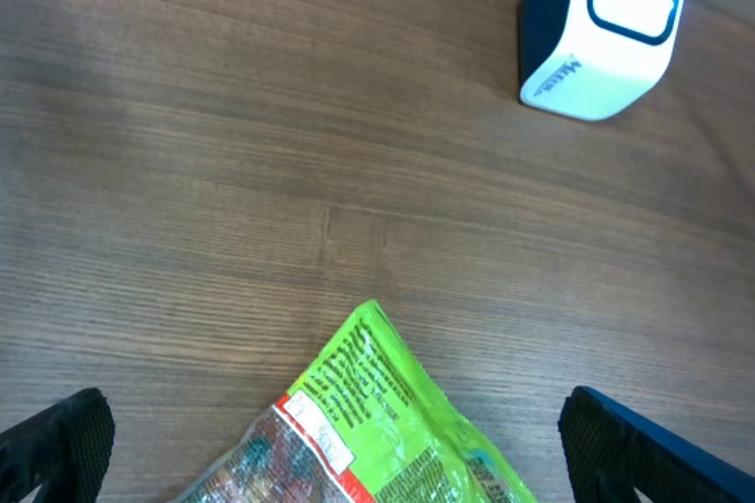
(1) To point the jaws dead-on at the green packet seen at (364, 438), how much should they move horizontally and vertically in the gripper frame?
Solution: right 1 cm / down 11 cm
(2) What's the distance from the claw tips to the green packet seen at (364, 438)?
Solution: 14 cm
